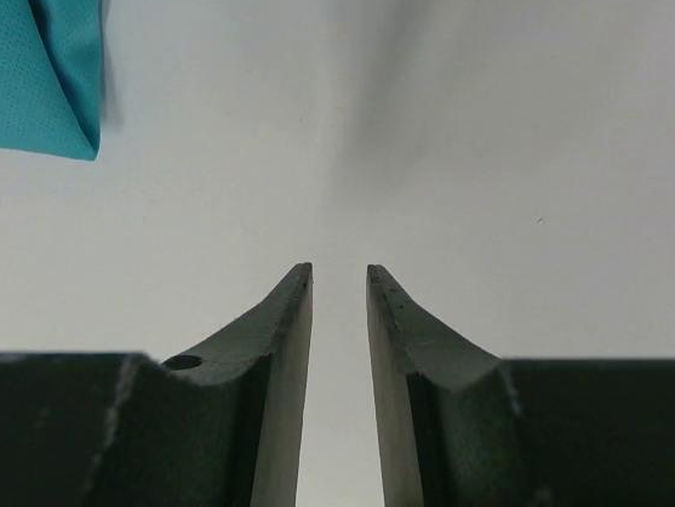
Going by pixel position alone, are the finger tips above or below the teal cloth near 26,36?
The finger tips appear below the teal cloth near 26,36 in the image.
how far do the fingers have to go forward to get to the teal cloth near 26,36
About 63 millimetres, forward only.
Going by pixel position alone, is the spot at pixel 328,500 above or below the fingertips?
The spot at pixel 328,500 appears below the fingertips in the photo.
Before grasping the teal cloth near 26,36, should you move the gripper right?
no
